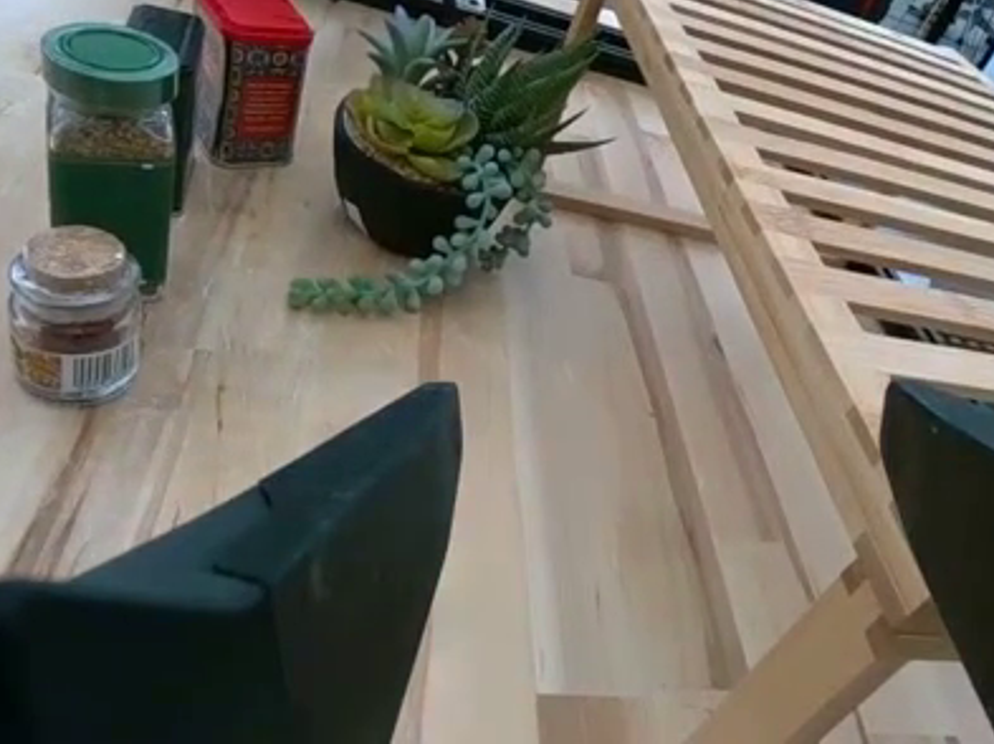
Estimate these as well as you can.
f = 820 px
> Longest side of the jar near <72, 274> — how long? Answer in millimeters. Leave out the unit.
63
